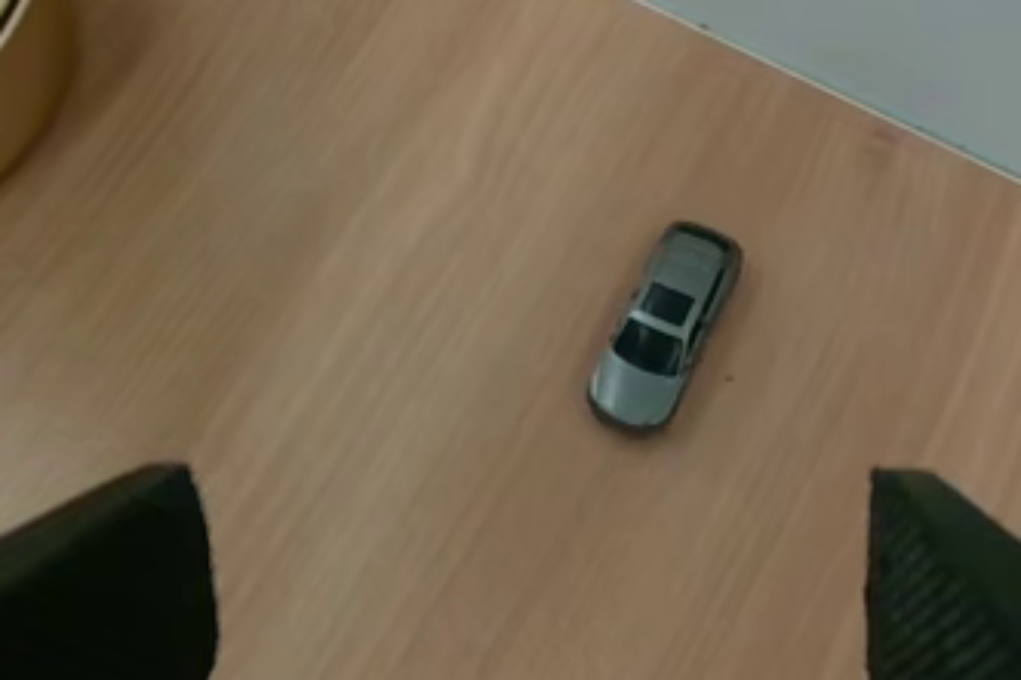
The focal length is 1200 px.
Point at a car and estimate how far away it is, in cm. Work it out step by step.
Position in the image: (641, 380)
Edges: (617, 426), (712, 232)
Size in pixels = sqrt((712 - 617)^2 + (426 - 232)^2) = 216 px
Real size ≈ 6.4 cm
Depth = focal length * real size / size in pixels = 1200 * 6.4 / 216 = 35.6 cm
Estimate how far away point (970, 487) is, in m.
0.351
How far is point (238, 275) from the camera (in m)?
0.371
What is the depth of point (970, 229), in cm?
38.6
